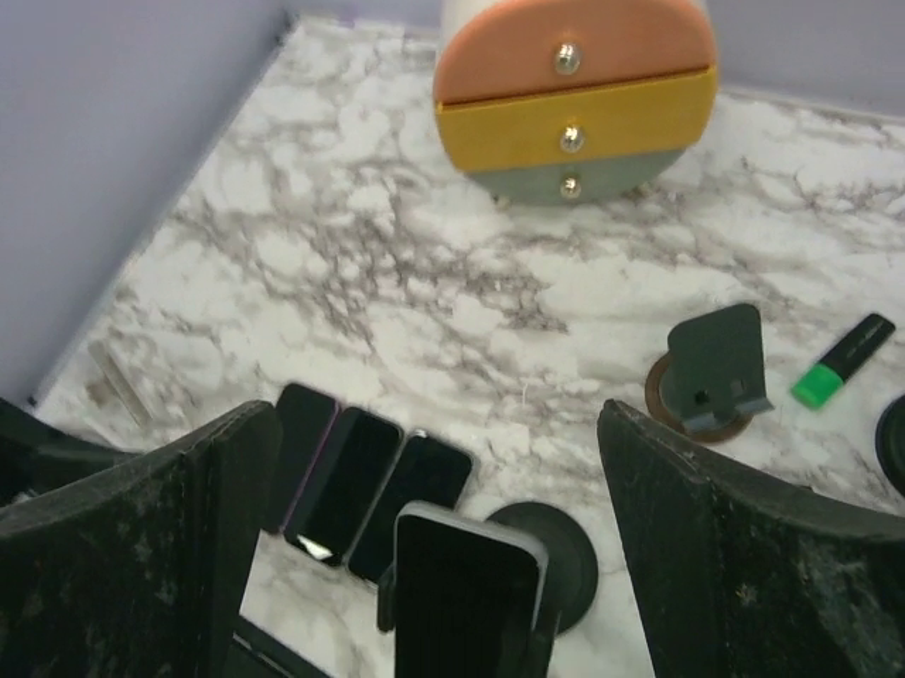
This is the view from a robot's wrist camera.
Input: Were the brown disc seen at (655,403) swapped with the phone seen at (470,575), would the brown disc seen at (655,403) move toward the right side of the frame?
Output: no
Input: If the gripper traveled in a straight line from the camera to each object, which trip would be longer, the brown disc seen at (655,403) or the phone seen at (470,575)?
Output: the brown disc
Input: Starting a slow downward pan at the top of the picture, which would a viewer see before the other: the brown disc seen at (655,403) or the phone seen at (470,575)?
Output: the brown disc
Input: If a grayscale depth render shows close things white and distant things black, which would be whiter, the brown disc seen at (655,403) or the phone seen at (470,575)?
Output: the phone
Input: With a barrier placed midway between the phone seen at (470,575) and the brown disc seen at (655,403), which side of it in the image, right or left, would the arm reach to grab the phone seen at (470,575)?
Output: left
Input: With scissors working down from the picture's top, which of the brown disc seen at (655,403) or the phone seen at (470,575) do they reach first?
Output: the brown disc
